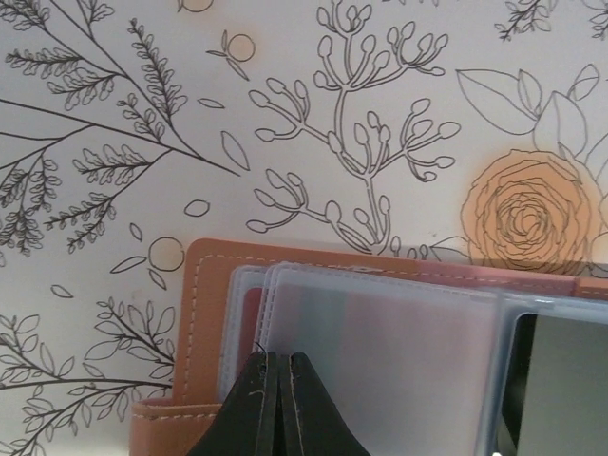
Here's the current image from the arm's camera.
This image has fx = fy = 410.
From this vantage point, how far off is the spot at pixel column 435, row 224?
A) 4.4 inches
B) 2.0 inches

A) 4.4 inches

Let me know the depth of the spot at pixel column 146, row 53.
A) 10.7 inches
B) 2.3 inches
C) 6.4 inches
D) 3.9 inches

D) 3.9 inches

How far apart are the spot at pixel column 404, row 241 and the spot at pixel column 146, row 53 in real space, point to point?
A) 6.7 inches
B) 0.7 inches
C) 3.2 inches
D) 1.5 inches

C) 3.2 inches

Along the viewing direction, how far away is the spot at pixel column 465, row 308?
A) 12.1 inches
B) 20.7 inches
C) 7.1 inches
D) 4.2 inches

D) 4.2 inches

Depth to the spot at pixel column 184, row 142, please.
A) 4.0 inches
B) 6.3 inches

A) 4.0 inches

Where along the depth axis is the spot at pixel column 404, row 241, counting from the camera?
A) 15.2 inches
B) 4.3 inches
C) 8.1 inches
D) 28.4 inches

B) 4.3 inches

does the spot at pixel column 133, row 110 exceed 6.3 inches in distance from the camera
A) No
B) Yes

A) No

